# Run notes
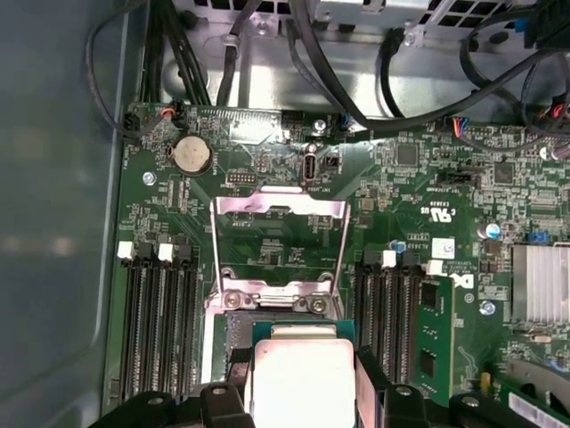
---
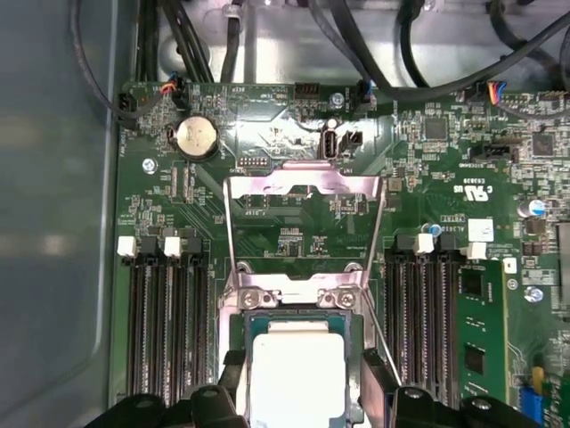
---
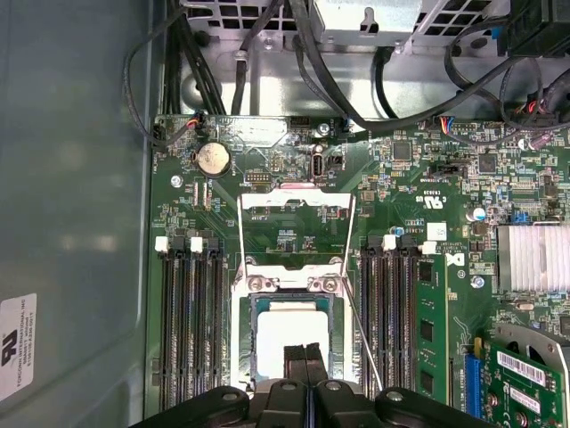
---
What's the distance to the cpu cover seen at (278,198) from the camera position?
22cm
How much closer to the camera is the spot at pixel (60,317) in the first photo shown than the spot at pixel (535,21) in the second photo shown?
5cm
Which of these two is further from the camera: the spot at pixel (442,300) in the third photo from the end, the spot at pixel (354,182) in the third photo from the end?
the spot at pixel (354,182) in the third photo from the end
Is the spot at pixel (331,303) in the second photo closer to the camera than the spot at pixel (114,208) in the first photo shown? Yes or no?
yes
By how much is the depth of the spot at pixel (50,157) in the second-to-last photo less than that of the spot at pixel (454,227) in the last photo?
10cm
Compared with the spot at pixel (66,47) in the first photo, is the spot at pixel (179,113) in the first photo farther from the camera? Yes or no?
yes
